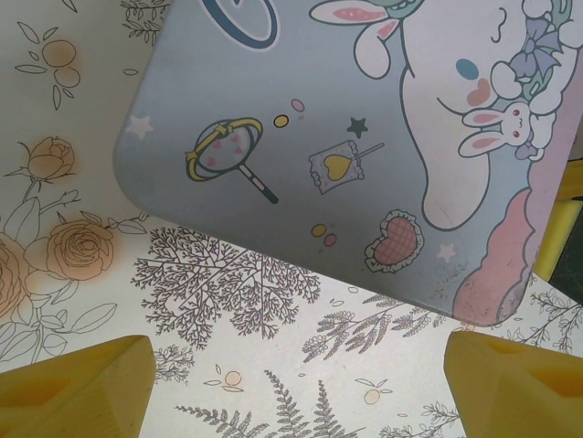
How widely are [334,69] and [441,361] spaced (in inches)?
6.53

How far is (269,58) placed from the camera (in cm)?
9.9

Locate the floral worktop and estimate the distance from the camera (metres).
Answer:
[227,301], 0.167 metres

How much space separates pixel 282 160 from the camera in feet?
0.328

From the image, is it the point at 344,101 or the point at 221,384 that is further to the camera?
the point at 221,384

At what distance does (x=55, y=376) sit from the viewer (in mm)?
71

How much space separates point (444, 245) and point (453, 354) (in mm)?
34

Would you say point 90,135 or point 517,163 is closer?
point 517,163

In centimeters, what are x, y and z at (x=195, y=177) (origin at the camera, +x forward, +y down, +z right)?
(9.0, -1.0, -2.4)

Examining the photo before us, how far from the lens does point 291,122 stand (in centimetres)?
10.0

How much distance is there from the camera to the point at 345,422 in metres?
0.181

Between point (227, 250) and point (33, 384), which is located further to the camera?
point (227, 250)

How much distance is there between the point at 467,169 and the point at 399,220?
1.18 inches

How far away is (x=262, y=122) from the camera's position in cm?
9.9

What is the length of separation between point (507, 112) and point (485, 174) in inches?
0.85

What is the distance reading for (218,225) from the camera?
0.094m

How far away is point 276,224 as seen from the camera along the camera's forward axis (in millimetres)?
100

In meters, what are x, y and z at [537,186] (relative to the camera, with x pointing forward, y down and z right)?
(0.116, -0.011, 0.082)
